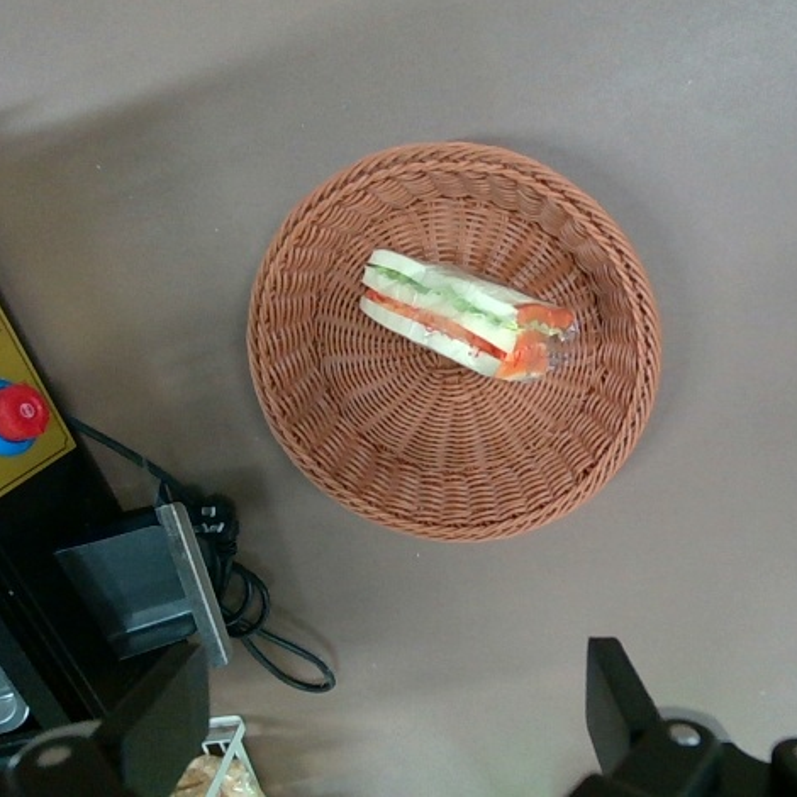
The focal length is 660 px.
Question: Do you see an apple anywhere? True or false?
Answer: False.

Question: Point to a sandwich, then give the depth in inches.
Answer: (462, 312), 16.5 in

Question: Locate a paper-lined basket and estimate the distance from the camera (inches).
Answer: Paper-lined basket not visible.

